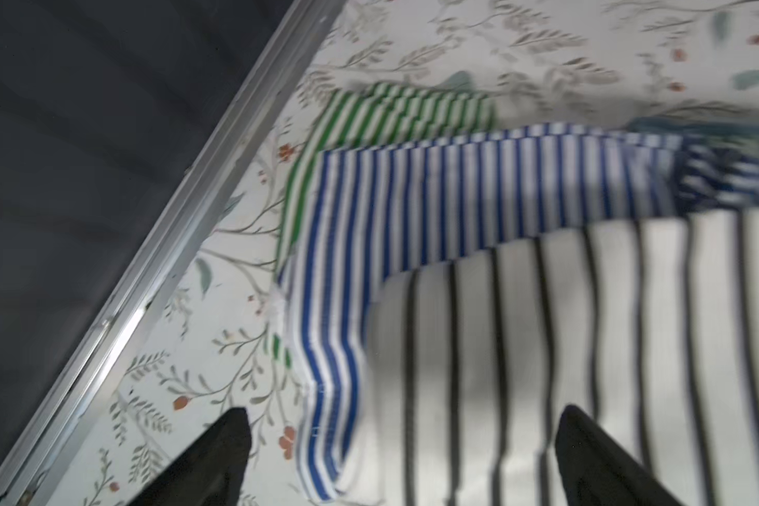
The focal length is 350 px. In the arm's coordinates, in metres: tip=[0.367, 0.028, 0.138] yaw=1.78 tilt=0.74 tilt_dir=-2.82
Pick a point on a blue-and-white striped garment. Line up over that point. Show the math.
Blue-and-white striped garment: pixel (441, 197)
Spot straight below the gripper: (412, 394)
Error right in the image ≈ 0.014 m
Error up in the image ≈ 0.085 m
Image right, in the arm's axes = (cos(yaw), sin(yaw)) = (cos(1.78), sin(1.78)) = (-0.208, 0.978)
Image up, in the arm's axes = (-sin(yaw), cos(yaw)) = (-0.978, -0.208)
Move = error right × image right + error up × image up = 0.014 × (-0.208, 0.978) + 0.085 × (-0.978, -0.208) = (-0.086, -0.004) m
Goal = tip + move = (0.367, 0.028) + (-0.086, -0.004) = (0.281, 0.024) m
Length of the move = √((-0.086)² + (-0.004)²) = 0.086 m
Lined up already (within 0.02 m)? 0.086 ≥ 0.02, so no
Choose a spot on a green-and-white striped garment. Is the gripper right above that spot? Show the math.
Green-and-white striped garment: pixel (389, 115)
Spot straight below the gripper: (412, 394)
Error right in the image ≈ -0.017 m
Error up in the image ≈ 0.148 m
Image right, in the arm's axes = (cos(yaw), sin(yaw)) = (cos(1.78), sin(1.78)) = (-0.208, 0.978)
Image up, in the arm's axes = (-sin(yaw), cos(yaw)) = (-0.978, -0.208)
Move = error right × image right + error up × image up = -0.017 × (-0.208, 0.978) + 0.148 × (-0.978, -0.208) = (-0.141, -0.047) m
Goal = tip + move = (0.367, 0.028) + (-0.141, -0.047) = (0.226, -0.019) m
Length of the move = √((-0.141)² + (-0.047)²) = 0.149 m
Lined up (within 0.02 m)? 0.149 ≥ 0.02, so no
